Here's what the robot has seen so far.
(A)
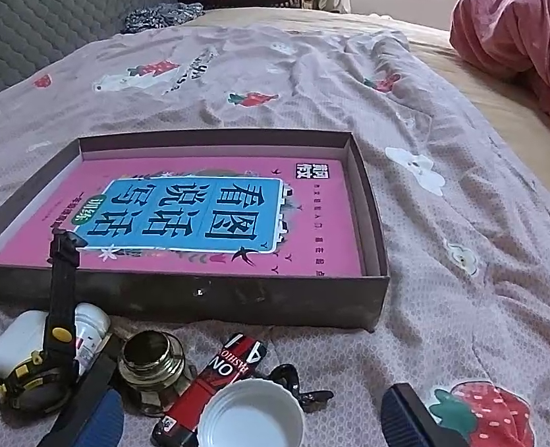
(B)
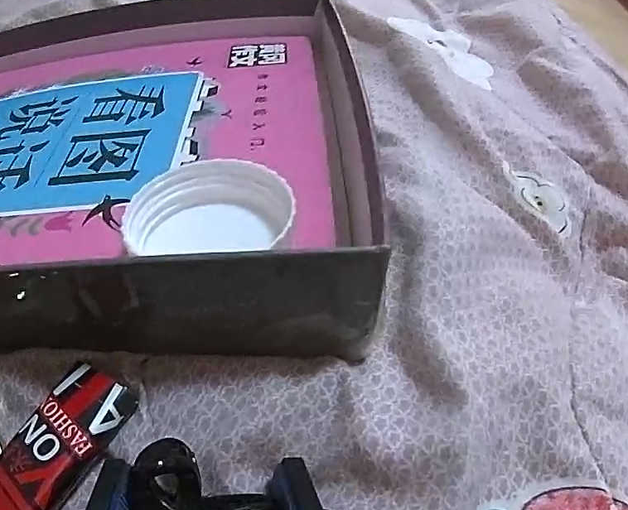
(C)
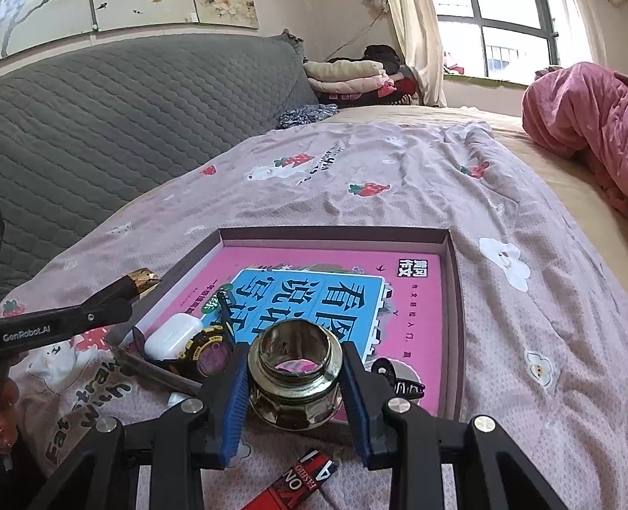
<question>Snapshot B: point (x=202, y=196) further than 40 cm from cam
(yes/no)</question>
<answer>No.</answer>
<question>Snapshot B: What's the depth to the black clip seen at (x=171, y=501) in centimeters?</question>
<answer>I'd say 10.0 cm.</answer>
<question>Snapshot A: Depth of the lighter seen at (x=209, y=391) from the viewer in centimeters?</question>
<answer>Somewhere near 19.3 cm.</answer>
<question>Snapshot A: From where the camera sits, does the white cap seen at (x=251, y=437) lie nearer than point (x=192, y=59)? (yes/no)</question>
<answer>Yes.</answer>
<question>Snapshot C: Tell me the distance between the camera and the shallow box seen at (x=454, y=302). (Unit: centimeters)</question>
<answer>Somewhere near 21.7 cm.</answer>
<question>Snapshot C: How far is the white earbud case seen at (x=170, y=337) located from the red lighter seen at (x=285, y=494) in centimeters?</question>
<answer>It comes to 16.5 cm.</answer>
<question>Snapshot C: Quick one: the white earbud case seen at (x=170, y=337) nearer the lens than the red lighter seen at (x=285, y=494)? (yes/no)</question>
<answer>No.</answer>
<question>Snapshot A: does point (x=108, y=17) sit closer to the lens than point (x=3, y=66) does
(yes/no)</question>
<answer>No.</answer>
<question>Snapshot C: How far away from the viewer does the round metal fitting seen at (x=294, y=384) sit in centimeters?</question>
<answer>Approximately 10.0 cm.</answer>
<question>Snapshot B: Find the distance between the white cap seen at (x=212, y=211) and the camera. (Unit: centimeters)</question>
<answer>The white cap seen at (x=212, y=211) sits about 15.5 cm away.</answer>
